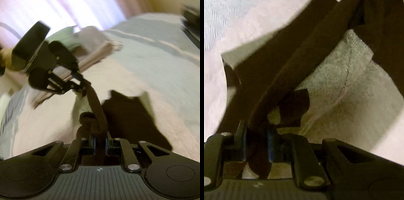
(1) Can you estimate how far pixel column 393, row 45 is from pixel column 299, row 187? Report lengths in centimeters.
Solution: ~27.8 centimetres
(2) Can you estimate how far pixel column 219, row 86 is from pixel column 388, row 31? Report lengths in centimeters.
Solution: ~28.2 centimetres
(3) Can you estimate how far pixel column 322, row 193 is from pixel column 364, row 174? Report lengths in centimeters.
Solution: ~2.1 centimetres
(4) Is it the case that pixel column 219, row 86 is closer to the camera than pixel column 299, row 187? Answer yes or no.
Solution: No
